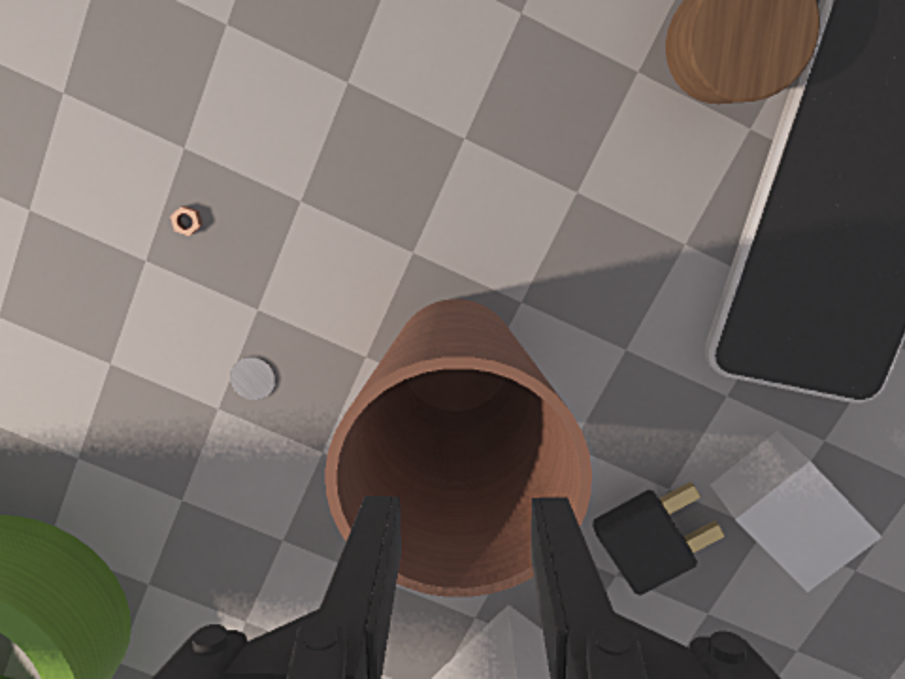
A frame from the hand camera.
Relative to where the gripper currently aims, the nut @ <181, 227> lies 10.9 centimetres to the left and 4.2 centimetres up.
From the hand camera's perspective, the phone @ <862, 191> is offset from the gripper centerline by 5.6 centimetres up.
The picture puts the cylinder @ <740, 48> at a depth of 23.1 centimetres.
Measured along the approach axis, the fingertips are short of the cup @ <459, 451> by 11.6 centimetres.
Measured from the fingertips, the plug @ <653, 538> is 18.3 centimetres away.
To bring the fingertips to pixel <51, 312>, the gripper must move 16.7 centimetres to the left, 0.8 centimetres up and 14.8 centimetres forward.
